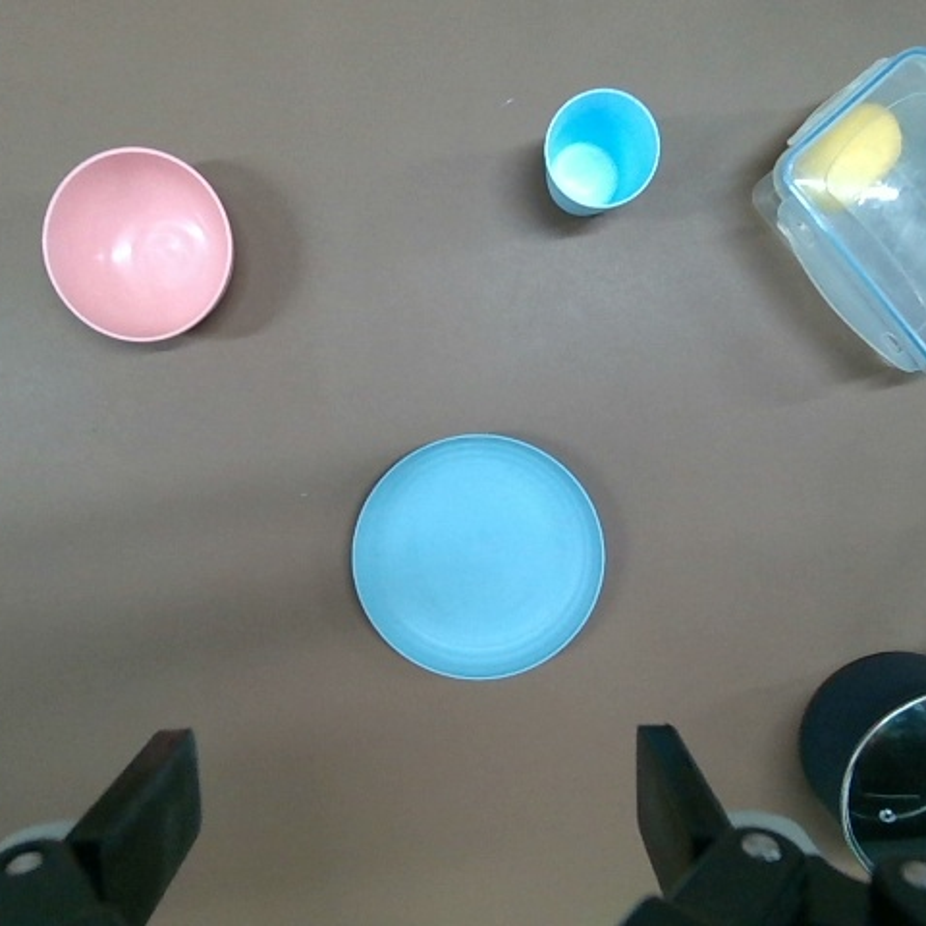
you're the gripper. is the blue plate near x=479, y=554 less than 7.6 inches from your fingertips? (yes/no) Answer: no
